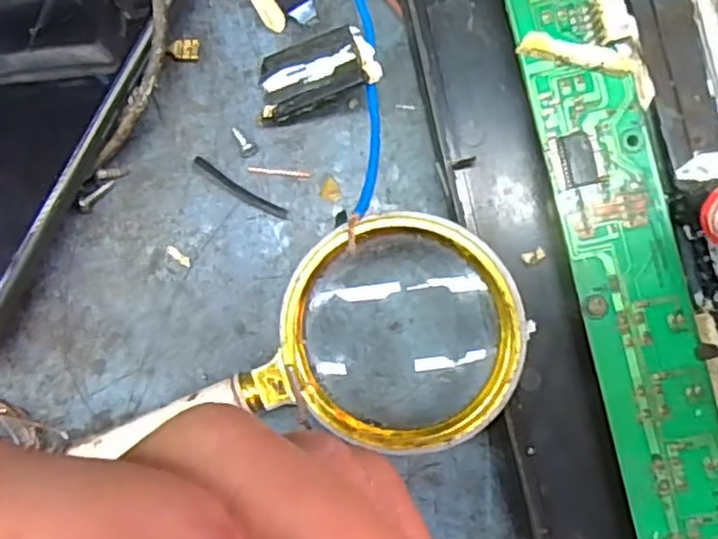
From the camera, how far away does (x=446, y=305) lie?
0.23 metres

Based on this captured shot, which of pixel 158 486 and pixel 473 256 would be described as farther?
pixel 473 256

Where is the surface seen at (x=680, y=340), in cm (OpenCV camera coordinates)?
(9.2, 2.0, 21.4)

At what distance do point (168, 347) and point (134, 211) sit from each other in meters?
0.05

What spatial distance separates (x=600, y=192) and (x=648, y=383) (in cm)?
5.7

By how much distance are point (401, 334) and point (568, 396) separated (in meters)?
0.05

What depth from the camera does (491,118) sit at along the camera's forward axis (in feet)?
0.74

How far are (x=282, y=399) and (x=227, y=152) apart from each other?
83 millimetres

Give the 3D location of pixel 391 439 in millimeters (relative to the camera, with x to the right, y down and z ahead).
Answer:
(9, 49, 204)

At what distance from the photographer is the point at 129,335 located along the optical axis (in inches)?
8.88

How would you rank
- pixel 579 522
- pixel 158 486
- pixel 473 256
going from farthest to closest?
pixel 579 522 → pixel 473 256 → pixel 158 486

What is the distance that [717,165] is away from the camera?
223mm

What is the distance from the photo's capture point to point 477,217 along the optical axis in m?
0.23

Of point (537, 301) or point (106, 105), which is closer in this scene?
point (106, 105)

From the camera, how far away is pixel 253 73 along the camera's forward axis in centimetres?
22.9

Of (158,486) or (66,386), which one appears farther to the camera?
(66,386)

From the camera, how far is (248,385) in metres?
0.21

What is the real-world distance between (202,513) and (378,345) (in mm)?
154

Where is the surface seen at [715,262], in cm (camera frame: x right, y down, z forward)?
(10.7, -0.2, 22.7)

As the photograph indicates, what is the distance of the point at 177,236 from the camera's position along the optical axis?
8.88 inches

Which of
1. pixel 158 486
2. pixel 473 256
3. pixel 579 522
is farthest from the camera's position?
pixel 579 522

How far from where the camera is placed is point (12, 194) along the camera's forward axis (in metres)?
0.20
